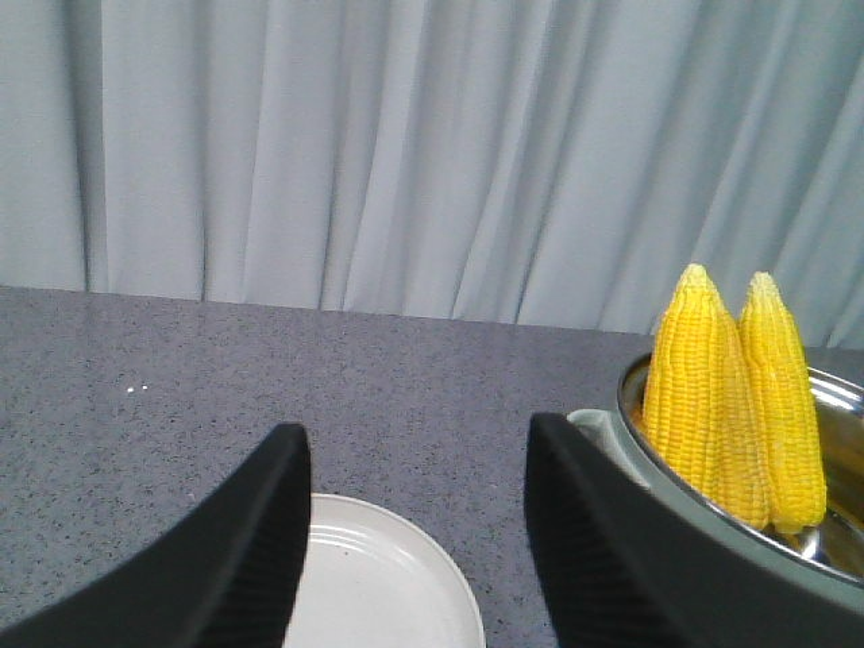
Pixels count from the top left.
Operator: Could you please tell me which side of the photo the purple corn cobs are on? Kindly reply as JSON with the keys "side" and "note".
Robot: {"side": "right", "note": "The corn cobs are on the right side of the photo, but they are yellow rather than purple."}
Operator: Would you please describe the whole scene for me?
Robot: A dark, speckled grey surface stretches out in front of a pale grey curtain. A round white plate with nothing visible on it sits near the bottom of the view, and on the right a shiny metal bowl-like container holds yellow corn cobs. Two dark, blurry gripper fingers reach in from the bottom edge.
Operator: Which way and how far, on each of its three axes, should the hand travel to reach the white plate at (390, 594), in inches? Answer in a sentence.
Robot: That's 0.5 inches to the left, 10.0 inches down and 8.7 inches forward.
